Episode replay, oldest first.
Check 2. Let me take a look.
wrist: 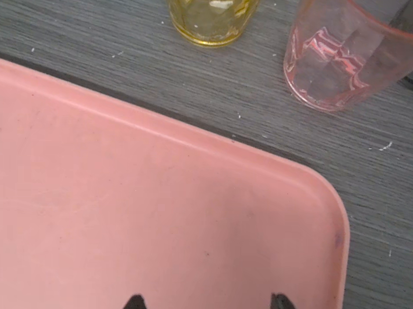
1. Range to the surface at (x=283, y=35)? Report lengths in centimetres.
22.9
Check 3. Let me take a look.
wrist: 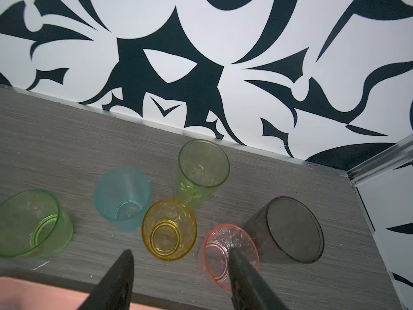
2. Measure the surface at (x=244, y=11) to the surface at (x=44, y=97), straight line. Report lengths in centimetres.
53.0
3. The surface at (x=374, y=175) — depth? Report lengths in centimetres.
53.0
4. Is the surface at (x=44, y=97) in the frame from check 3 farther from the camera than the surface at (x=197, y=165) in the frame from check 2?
Yes.
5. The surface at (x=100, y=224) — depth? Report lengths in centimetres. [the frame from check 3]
30.4
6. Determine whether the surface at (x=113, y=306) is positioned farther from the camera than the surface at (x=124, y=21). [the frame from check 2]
No.
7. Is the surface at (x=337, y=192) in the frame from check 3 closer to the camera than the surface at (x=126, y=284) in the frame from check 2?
No.
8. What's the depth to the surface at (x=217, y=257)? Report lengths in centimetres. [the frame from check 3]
33.4
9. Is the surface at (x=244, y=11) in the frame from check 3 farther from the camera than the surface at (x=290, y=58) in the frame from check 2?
Yes.
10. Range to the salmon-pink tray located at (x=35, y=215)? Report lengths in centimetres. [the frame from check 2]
17.4
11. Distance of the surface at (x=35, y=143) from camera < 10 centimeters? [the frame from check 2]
No.
